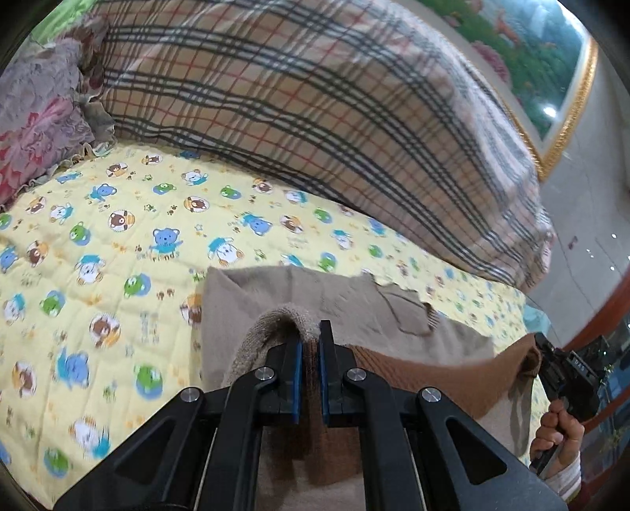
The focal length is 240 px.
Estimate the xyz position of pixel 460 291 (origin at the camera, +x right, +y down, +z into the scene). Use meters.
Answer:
(0.314, 0.060, 0.440)

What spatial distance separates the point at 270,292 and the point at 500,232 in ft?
1.794

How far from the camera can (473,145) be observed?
0.302 meters

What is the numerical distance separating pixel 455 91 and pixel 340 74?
0.186m

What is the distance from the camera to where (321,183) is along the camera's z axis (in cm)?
35.0

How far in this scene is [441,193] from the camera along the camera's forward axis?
0.374m

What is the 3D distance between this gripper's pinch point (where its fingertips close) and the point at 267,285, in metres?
0.099

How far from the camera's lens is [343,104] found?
26.2 cm

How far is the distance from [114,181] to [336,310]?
0.970 feet

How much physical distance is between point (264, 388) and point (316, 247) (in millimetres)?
231

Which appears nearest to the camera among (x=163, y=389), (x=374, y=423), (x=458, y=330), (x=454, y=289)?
(x=374, y=423)

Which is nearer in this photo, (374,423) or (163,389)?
(374,423)

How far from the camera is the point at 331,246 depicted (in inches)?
12.04

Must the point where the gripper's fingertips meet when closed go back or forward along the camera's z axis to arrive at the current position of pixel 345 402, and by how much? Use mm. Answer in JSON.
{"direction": "back", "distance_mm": 63}

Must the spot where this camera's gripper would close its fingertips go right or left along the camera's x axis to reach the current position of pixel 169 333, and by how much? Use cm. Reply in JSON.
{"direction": "left", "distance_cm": 11.0}

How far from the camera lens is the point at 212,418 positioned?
6.1 cm

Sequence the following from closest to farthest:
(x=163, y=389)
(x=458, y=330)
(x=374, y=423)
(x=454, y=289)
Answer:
(x=374, y=423), (x=163, y=389), (x=458, y=330), (x=454, y=289)

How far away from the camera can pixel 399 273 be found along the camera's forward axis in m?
0.349

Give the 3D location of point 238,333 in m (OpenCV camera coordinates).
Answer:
(-0.056, 0.056, 0.177)

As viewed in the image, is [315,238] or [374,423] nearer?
[374,423]

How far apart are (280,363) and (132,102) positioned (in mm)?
374

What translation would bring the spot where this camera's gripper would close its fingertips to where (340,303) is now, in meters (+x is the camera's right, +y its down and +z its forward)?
(0.031, 0.007, 0.116)

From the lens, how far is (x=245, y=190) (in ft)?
0.958

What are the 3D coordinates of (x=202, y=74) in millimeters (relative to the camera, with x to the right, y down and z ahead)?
(-135, -233, 211)

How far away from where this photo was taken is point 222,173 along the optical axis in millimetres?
290

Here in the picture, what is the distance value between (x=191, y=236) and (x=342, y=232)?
196mm
